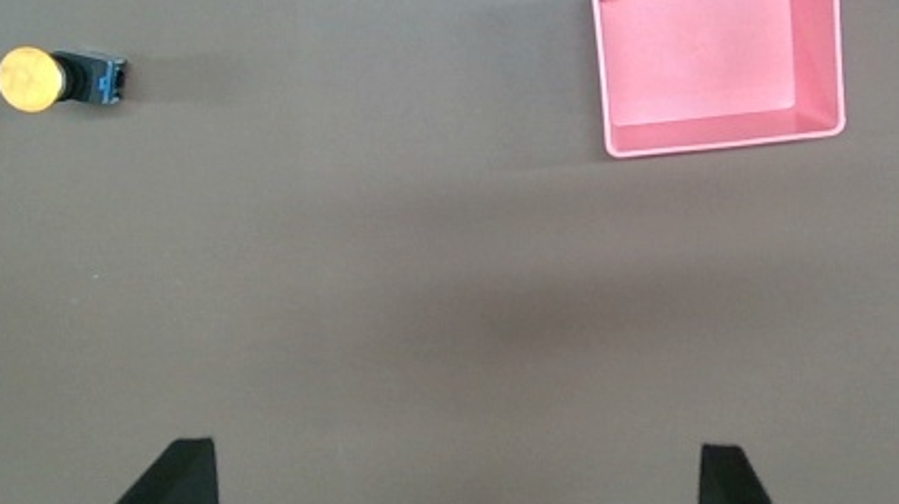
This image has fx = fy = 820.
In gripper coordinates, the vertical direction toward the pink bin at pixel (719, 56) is up.
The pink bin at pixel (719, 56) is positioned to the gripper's right.
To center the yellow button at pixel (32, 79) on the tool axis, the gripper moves 28.0 cm left and 7.4 cm up.
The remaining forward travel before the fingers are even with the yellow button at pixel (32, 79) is 34.1 cm.
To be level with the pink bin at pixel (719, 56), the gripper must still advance 40.1 cm.
